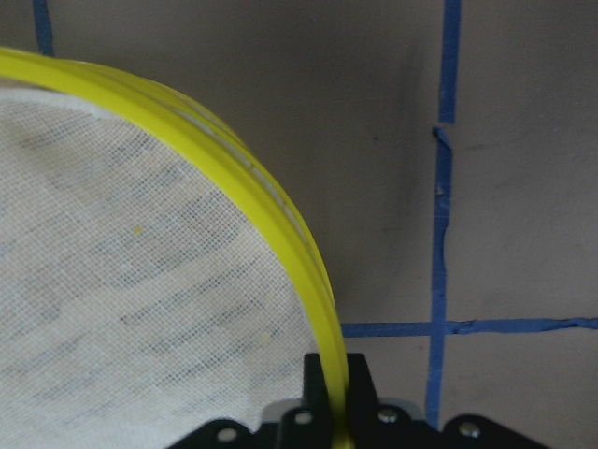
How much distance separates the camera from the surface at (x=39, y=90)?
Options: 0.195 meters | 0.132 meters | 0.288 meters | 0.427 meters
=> 0.132 meters
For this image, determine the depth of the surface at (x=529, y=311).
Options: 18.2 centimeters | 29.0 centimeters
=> 29.0 centimeters
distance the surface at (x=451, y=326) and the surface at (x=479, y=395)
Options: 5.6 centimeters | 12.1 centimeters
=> 5.6 centimeters
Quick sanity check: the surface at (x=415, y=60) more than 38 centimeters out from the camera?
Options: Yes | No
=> No
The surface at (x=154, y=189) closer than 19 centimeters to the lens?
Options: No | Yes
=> Yes
